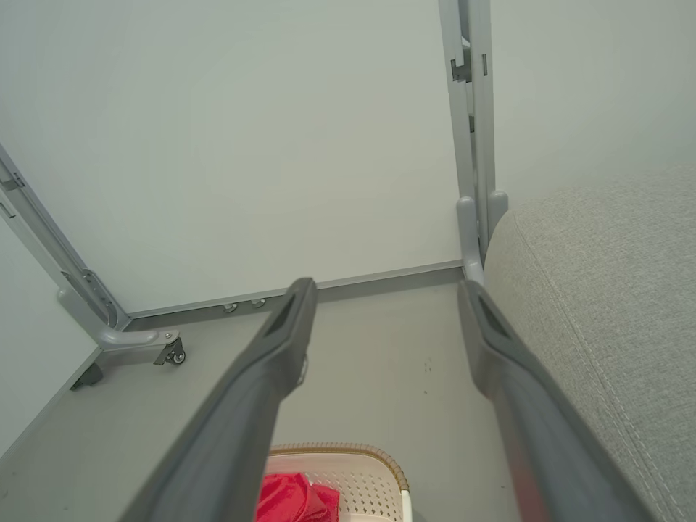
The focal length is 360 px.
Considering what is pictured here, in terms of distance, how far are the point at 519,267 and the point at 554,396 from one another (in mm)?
378

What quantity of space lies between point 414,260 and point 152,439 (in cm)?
71.8

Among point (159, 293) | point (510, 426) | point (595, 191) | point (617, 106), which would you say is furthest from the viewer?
point (159, 293)

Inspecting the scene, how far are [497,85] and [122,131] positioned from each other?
784 millimetres

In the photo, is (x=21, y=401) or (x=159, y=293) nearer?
(x=21, y=401)

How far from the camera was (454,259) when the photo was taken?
34.29 inches

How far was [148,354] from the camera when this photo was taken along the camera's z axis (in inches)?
38.89

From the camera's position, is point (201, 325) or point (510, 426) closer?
point (510, 426)

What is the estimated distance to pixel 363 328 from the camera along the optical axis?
878 millimetres

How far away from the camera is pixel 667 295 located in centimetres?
25.6

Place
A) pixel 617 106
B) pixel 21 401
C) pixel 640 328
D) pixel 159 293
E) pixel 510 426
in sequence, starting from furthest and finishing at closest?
pixel 159 293
pixel 21 401
pixel 617 106
pixel 640 328
pixel 510 426

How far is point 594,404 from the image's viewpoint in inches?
9.23

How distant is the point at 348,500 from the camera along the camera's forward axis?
500 mm

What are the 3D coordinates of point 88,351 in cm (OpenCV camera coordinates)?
(-67.1, 23.5, 92.5)

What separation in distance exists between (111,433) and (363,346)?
0.610 m

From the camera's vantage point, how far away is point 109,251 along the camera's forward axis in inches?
38.28

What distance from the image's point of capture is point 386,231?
2.801 ft

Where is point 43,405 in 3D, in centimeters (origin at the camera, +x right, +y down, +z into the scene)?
(-68.5, 32.4, 78.8)

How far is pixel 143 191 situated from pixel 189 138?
0.188 meters

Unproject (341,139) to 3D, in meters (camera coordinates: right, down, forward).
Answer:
(-0.011, -0.253, 0.760)

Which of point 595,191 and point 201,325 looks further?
point 201,325

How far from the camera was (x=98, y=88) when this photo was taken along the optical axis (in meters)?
0.760

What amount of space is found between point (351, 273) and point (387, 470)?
1.834ft
